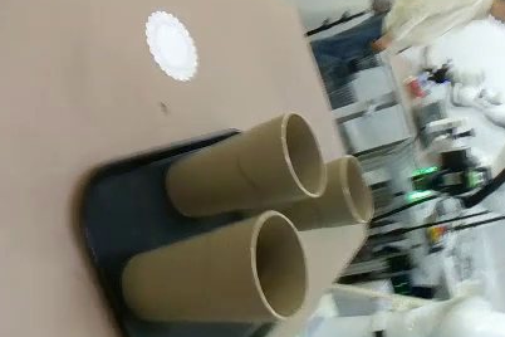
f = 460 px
the cup seen at (239, 272)_width ... 72 millimeters
which farther the white coaster vs the cup seen at (239, 272) ... the white coaster
depth reading for the tray ... 422 millimeters
